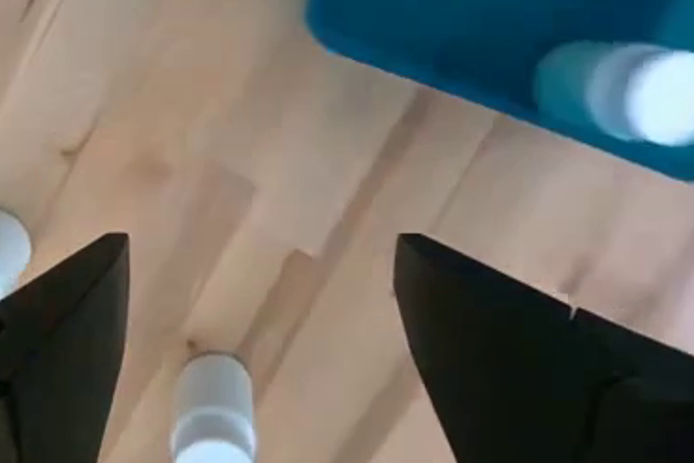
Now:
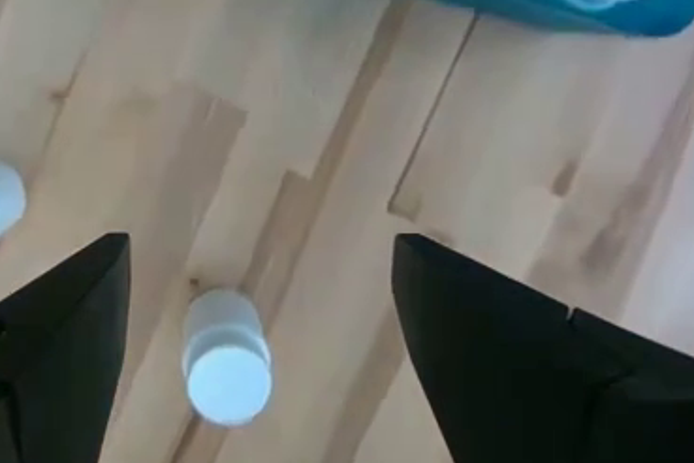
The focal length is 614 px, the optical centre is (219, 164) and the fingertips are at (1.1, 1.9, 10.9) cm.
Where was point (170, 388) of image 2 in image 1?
[154, 446]
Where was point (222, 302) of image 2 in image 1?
[217, 370]
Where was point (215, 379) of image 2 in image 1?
out of view
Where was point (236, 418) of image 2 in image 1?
out of view
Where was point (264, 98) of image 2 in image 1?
[277, 175]
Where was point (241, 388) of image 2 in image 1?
out of view
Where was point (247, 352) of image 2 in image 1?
[233, 447]
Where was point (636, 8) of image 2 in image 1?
[672, 147]
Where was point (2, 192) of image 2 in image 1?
[5, 254]
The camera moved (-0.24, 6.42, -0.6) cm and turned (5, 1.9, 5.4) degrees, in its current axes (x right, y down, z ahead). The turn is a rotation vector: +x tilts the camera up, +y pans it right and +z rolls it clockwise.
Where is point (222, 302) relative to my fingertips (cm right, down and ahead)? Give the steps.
Same point in image 1: (217, 370)
Lens distortion: small
With the camera's turn undone = (217, 370) rotated by (-5, -1.9, -5.4) degrees = (219, 432)
Parallax in y = 432 - 302 = 130 px
Pixels from centre = 432 - 164 = 268 px
Depth = (focal length * move down - pixels from centre * move ahead) / parallax = (614 * 6.42 - 268 * (-0.6)) / 130 = (3941.88 - (-160.8)) / 130 = 4102.68 / 130 = 31.6 cm
Right of the camera = (x - centre x) * depth / focal length = (222 - 219) * 31.6 / 614 = 0.2 cm
Down from the camera = (y - centre y) * depth / focal length = (302 - 164) * 31.6 / 614 = 7.1 cm
From the fingertips = (right, down, depth) - fingertips = (0.2, 7.1, 31.6) - (1.1, 1.9, 10.9) = (-0.9, 5.2, 20.7) cm
Between the fingers? no
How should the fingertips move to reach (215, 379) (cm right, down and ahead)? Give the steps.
Same point in image 1: out of view, so can't triangulate
Depth by eye: about 25.6 cm
Right of the camera = (x - centre x) * depth / focal length = (215 - 219) * 25.6 / 614 = -0.2 cm
Down from the camera = (y - centre y) * depth / focal length = (379 - 164) * 25.6 / 614 = 9.0 cm
From the fingertips = (right, down, depth) - fingertips = (-0.2, 9.0, 25.6) - (1.1, 1.9, 10.9) = (-1.3, 7.1, 14.7) cm
Between the fingers? no
